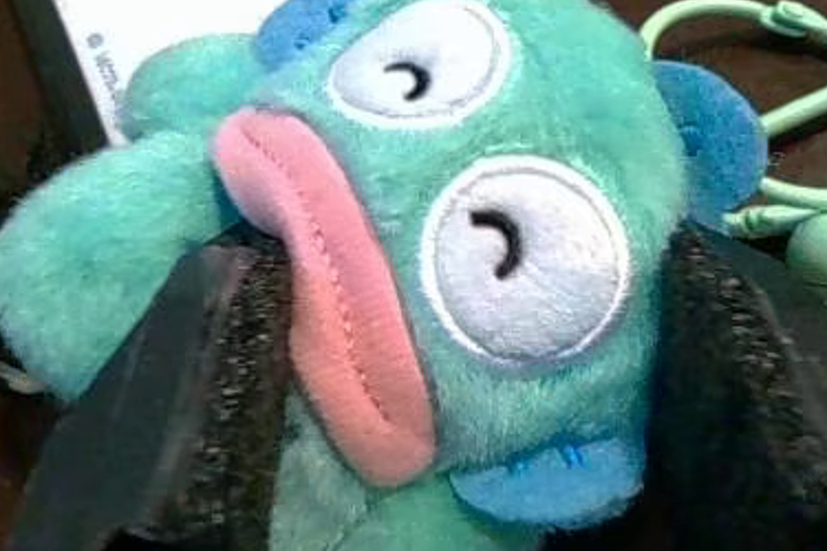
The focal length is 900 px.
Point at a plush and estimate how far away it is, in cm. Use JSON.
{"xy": [470, 157], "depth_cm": 9.6}
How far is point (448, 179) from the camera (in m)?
0.095
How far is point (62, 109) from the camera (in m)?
0.151
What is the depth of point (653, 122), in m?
0.102
